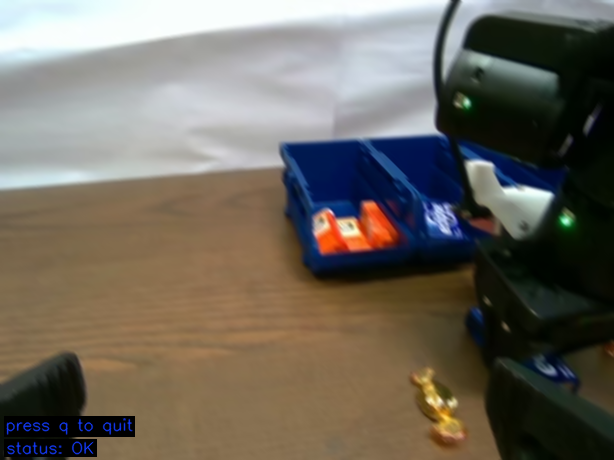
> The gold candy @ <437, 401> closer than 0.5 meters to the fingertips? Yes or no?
yes
